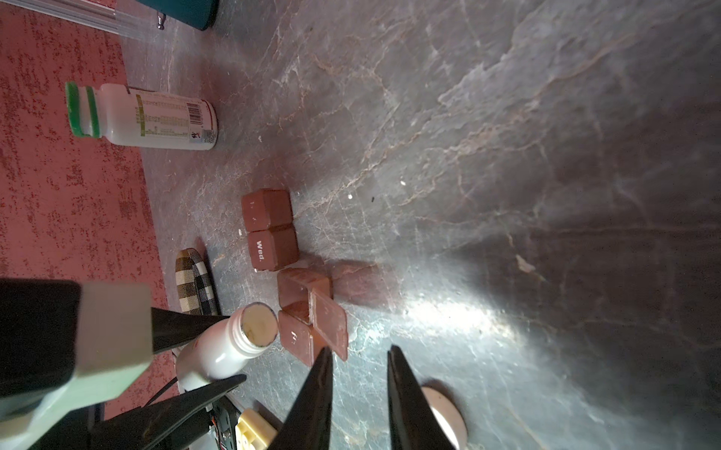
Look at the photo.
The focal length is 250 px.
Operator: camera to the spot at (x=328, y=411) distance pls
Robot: I'd estimate 8.1 cm.
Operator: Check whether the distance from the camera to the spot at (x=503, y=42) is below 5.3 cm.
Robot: no
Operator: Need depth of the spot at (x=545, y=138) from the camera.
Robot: 9.0 cm.
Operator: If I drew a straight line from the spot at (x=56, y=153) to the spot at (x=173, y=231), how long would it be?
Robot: roughly 33.9 cm
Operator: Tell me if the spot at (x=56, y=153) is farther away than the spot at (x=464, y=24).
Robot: yes
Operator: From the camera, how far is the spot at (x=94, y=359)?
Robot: The camera is 7.7 cm from the spot at (x=94, y=359).
